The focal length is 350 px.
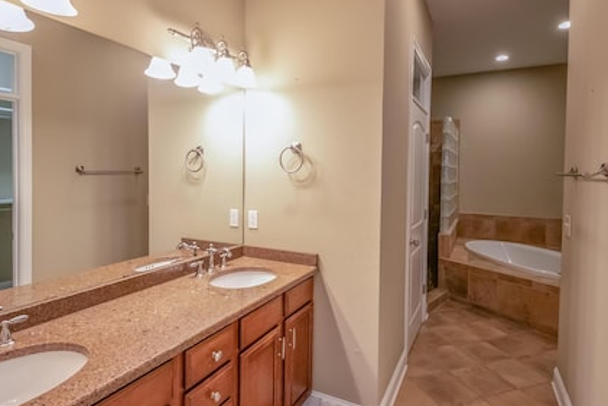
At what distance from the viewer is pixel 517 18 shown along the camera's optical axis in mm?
3183

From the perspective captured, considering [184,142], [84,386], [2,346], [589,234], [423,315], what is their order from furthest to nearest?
[423,315]
[184,142]
[589,234]
[2,346]
[84,386]

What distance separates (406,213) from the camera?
8.09ft

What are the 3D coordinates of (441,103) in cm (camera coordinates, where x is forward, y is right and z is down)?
(527, 208, -153)

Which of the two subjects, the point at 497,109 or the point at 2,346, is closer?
the point at 2,346

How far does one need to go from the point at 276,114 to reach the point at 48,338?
1.52 metres

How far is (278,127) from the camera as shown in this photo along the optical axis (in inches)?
84.4

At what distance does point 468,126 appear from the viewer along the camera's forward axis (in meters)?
5.12

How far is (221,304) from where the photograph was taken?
156 centimetres

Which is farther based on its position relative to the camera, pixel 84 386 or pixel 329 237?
pixel 329 237

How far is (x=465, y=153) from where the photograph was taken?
5181 millimetres

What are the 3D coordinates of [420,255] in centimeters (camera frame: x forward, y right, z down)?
(322, 105, 45)

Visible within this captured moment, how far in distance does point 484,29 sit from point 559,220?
8.93 feet

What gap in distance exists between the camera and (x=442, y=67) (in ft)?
15.5

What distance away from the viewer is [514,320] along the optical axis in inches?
138

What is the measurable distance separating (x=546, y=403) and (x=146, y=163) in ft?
9.13

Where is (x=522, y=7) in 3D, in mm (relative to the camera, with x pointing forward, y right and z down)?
(2992, 1915, -1718)

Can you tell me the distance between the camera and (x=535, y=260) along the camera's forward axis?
459 centimetres

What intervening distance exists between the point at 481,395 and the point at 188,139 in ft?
8.11

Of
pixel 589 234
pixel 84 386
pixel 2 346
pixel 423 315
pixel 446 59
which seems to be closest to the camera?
pixel 84 386

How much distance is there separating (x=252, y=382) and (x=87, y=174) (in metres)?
1.16

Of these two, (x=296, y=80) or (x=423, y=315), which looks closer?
(x=296, y=80)

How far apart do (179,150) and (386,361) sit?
173 cm
